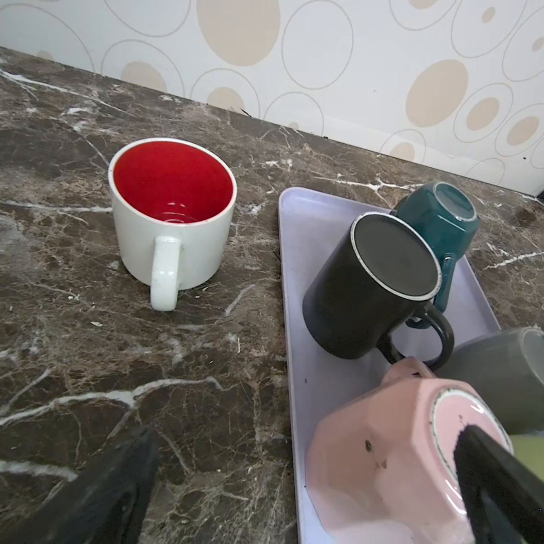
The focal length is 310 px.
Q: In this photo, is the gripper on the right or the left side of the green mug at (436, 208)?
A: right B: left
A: B
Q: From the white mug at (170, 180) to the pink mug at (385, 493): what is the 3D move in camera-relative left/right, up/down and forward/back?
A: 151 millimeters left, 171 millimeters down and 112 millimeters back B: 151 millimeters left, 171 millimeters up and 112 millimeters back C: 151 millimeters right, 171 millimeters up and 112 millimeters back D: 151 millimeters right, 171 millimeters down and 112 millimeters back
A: D
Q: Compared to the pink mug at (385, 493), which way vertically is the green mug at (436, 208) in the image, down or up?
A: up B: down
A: A
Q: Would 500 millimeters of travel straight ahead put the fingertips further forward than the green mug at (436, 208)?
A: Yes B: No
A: A
